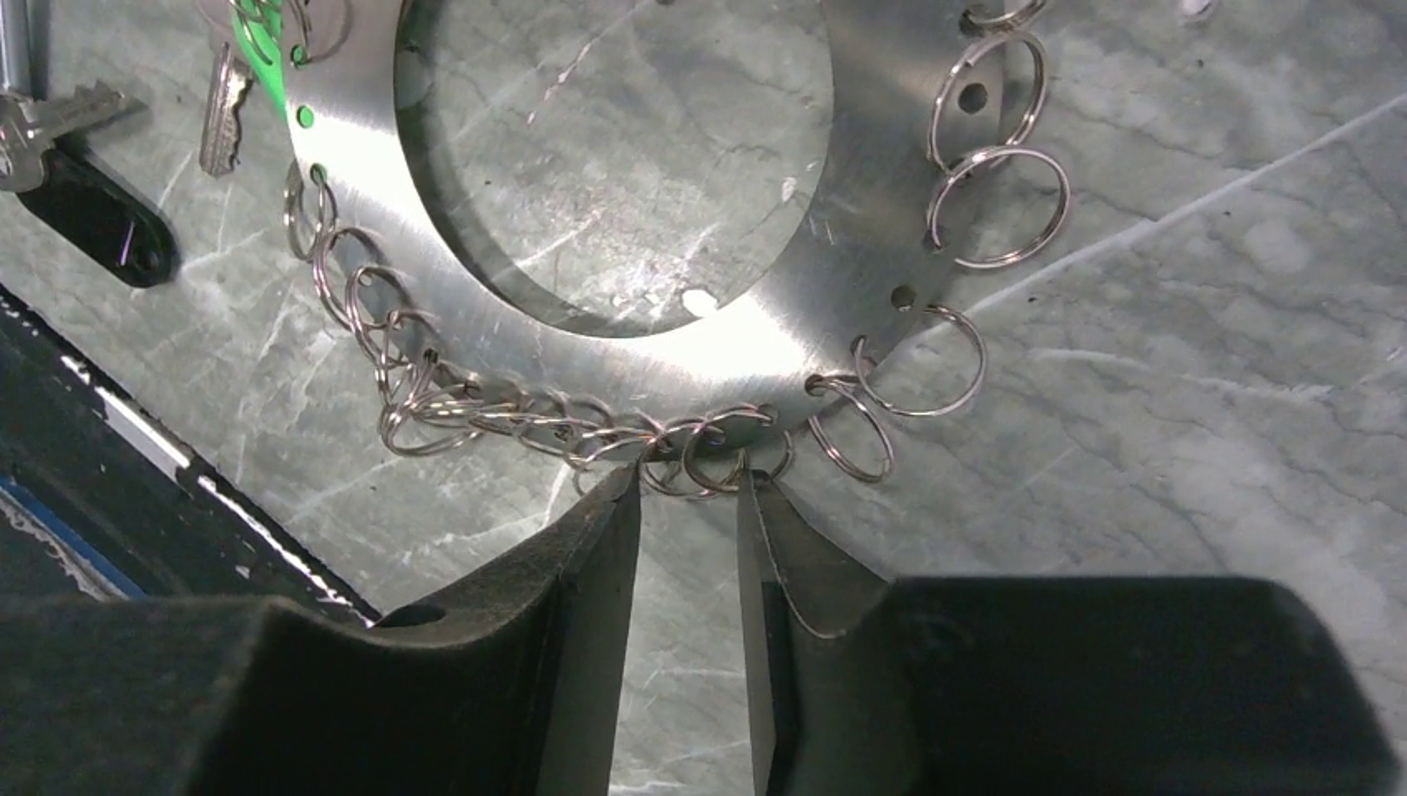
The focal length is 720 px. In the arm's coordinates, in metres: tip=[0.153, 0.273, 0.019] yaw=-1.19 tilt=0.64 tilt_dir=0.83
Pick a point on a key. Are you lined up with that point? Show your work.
Key: at (231, 75)
Spot straight below the gripper: (700, 472)
Offset right in the image ≈ -0.111 m
Offset up in the image ≈ 0.084 m
Image right, in the arm's axes = (cos(yaw), sin(yaw)) = (cos(-1.19), sin(-1.19)) = (0.372, -0.928)
Image up, in the arm's axes = (-sin(yaw), cos(yaw)) = (0.928, 0.372)
Move = offset right × image right + offset up × image up = -0.111 × (0.372, -0.928) + 0.084 × (0.928, 0.372) = (0.037, 0.134) m
Target = tip + move = (0.153, 0.273) + (0.037, 0.134) = (0.190, 0.407) m
Distance to move = √(0.037² + 0.134²) = 0.139 m
Lined up (within 0.02 m)? 0.139 ≥ 0.02, so no
